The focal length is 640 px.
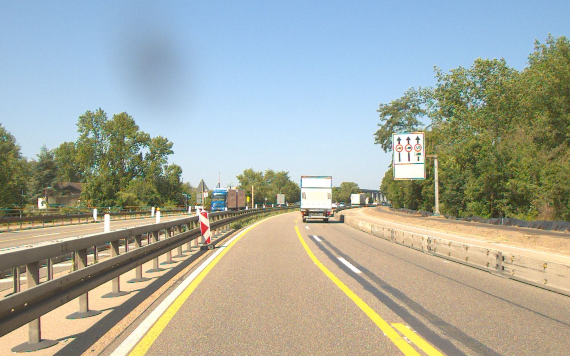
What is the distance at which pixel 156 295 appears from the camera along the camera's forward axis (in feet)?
33.9

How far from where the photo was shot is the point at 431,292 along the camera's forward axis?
1102cm

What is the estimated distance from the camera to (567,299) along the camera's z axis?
1040 cm

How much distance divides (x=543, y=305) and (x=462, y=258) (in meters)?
7.19

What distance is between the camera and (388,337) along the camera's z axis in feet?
24.0

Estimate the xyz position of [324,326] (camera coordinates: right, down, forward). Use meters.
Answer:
(0.49, 1.74, 7.87)

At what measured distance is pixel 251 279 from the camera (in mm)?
12544

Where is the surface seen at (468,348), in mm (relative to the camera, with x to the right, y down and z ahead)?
(1944, 1727, 6831)

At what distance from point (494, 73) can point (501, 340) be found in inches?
2443

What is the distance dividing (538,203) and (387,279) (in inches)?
1252

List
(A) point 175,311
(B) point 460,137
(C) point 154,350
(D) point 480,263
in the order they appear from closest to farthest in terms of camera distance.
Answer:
(C) point 154,350
(A) point 175,311
(D) point 480,263
(B) point 460,137

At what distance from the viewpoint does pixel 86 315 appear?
886cm

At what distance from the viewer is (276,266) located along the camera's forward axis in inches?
600

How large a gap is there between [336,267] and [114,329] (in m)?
8.10

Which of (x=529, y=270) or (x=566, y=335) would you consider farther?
(x=529, y=270)

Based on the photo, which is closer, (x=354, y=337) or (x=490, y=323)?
(x=354, y=337)

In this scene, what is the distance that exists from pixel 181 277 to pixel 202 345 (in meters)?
6.21

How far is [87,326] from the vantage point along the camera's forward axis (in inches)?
314

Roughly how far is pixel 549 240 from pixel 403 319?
56.0 ft

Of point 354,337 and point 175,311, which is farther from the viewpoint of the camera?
point 175,311

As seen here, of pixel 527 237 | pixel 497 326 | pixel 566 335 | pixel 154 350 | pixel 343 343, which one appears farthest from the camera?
pixel 527 237

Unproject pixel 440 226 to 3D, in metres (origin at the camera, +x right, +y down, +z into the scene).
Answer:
(9.06, 2.72, 37.70)

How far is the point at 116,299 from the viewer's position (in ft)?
33.9
